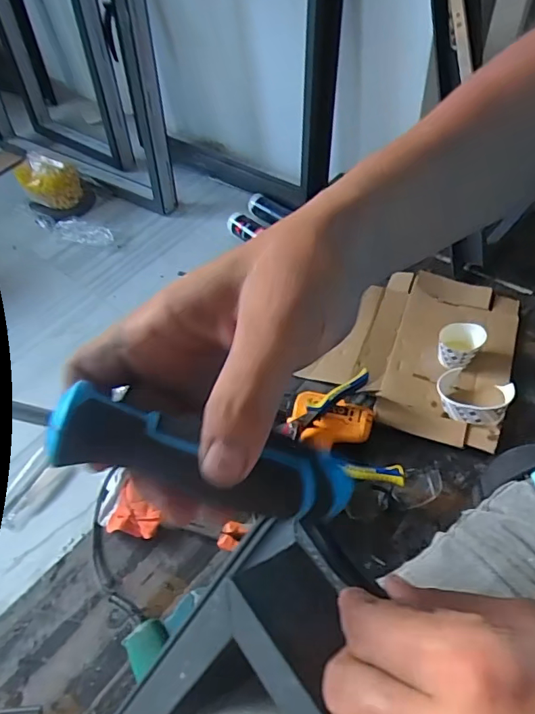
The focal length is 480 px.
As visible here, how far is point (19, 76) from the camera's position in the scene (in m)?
1.422

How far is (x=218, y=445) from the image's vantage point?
161mm

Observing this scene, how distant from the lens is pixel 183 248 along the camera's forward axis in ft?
3.458

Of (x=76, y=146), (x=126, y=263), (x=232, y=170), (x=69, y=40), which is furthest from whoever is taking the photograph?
(x=69, y=40)

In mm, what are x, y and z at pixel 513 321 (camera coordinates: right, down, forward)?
(424, -62, 822)

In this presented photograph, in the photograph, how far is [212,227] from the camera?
1.085 metres

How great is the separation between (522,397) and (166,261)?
29.11 inches

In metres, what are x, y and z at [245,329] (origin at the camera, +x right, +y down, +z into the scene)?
(-0.007, -0.009, 0.159)

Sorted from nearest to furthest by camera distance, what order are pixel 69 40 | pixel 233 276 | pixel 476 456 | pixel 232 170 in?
pixel 233 276 < pixel 476 456 < pixel 232 170 < pixel 69 40

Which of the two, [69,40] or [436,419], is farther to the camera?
[69,40]

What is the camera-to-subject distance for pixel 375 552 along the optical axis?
638 mm

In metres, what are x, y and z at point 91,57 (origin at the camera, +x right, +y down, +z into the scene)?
(-0.421, -0.719, 1.145)

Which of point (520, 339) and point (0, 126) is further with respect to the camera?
point (0, 126)

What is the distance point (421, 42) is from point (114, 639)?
5.386ft

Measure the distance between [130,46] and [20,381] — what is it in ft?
2.578

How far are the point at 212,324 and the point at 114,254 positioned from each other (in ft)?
3.204

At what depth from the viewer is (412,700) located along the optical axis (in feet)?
0.487

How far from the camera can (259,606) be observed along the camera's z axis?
0.670 ft

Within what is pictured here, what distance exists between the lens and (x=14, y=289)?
1.057 m

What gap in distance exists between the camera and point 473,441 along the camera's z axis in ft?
2.272

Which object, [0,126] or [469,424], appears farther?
[0,126]

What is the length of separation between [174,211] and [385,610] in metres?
1.084

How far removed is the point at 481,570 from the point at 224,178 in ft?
3.571
